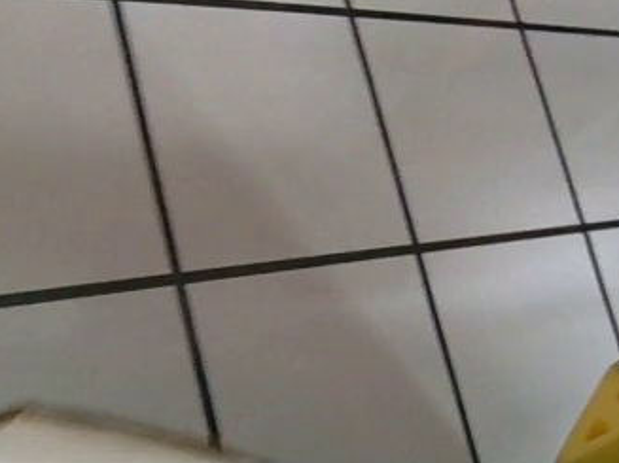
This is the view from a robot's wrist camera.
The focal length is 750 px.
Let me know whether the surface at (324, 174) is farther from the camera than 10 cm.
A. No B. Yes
B.

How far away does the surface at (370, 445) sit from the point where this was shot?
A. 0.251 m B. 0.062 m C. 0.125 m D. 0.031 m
A.

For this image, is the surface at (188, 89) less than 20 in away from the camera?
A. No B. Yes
B.

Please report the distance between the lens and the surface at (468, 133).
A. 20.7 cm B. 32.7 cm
B.

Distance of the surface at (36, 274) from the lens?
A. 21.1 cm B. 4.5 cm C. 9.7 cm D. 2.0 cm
A.

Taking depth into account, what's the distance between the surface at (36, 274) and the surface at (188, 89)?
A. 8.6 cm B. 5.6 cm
A.

